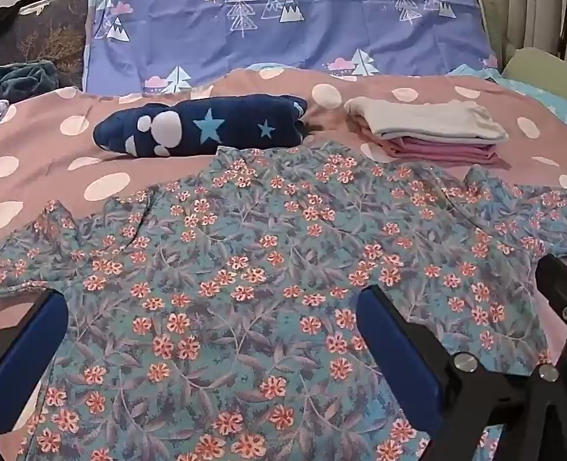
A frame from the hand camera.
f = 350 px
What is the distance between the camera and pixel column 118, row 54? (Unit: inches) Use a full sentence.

Along the camera's viewing axis, pixel column 118, row 54 is 36.4 in out.

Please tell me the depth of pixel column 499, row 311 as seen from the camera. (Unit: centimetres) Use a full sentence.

In this image, the depth of pixel column 499, row 311 is roughly 27.0 cm.

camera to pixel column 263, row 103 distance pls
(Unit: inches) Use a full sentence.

Pixel column 263, row 103 appears at a camera distance of 20.3 in.

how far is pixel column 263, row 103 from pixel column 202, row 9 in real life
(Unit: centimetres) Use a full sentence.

distance from pixel column 202, row 9 to pixel column 263, row 103 is roughly 70.7 cm

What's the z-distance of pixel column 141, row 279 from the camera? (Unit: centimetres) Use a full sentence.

Relative to the camera, pixel column 141, row 279 sits at a depth of 30.5 cm.

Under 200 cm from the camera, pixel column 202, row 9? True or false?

True.

